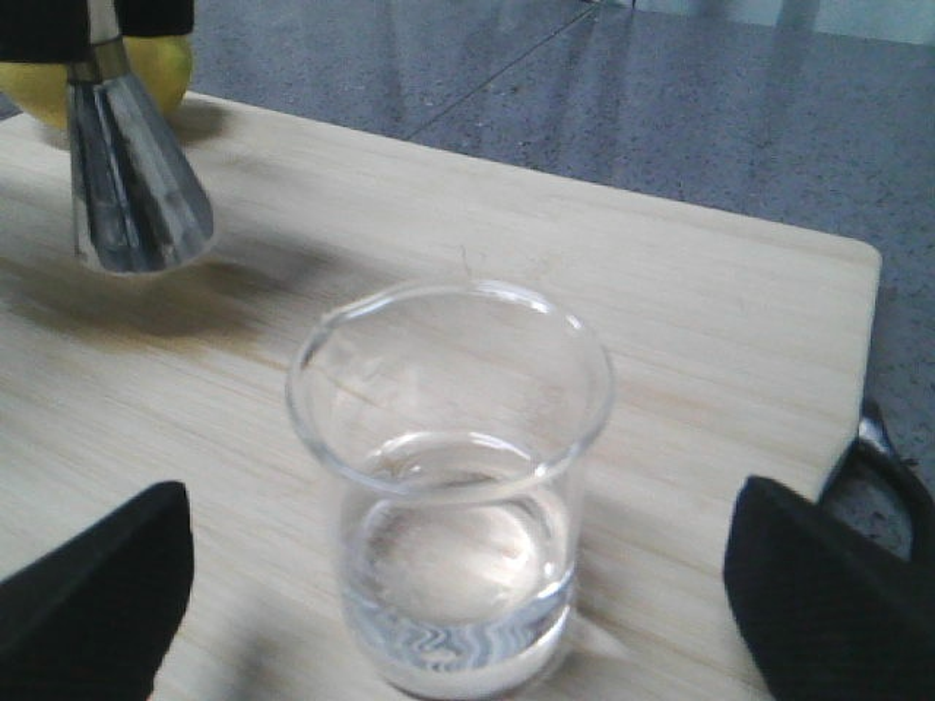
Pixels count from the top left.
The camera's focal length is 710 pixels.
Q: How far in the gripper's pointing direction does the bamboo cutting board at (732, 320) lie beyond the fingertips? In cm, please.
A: about 10.3 cm
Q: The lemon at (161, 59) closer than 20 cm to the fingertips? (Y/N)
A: N
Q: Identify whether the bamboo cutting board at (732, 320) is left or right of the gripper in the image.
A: right
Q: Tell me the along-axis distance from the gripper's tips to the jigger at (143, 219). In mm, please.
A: about 97 mm
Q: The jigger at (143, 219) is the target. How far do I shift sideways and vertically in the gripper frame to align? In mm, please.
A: left: 89 mm and up: 32 mm
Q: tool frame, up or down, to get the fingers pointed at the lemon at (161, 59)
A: up
